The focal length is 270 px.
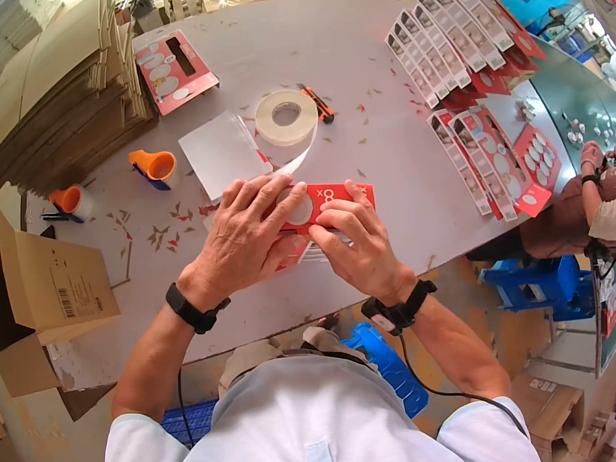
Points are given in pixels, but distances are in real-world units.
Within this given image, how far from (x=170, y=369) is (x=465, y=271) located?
5.754 ft

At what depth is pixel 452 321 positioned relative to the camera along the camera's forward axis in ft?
0.998

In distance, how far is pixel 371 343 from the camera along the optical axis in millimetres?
1045

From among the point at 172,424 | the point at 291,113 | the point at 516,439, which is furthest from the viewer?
the point at 172,424

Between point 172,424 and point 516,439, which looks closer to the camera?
point 516,439

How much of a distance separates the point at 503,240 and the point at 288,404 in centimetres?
192.9

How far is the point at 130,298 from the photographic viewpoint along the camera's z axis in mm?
568

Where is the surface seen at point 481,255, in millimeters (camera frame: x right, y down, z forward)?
(1174, 152, 1556)

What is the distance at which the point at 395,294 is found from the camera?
12.92 inches

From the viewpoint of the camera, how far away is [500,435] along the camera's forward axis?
17.5 centimetres

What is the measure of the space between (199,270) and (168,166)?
44.4 cm

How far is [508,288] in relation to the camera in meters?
1.363

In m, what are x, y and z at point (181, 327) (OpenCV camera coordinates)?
(-0.151, 0.110, 0.278)

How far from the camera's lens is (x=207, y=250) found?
31.1cm

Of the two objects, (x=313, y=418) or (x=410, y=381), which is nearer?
(x=313, y=418)

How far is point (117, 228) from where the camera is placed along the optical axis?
596 millimetres

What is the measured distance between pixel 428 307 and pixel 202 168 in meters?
0.552

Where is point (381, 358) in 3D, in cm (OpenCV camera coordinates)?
(27.0, 47.1, 89.7)

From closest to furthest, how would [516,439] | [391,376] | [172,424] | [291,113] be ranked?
[516,439] → [291,113] → [391,376] → [172,424]

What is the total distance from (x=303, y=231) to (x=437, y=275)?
1472 millimetres

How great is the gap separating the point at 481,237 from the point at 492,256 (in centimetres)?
112.4

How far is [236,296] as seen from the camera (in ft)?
2.006

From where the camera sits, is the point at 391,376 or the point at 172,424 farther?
the point at 172,424
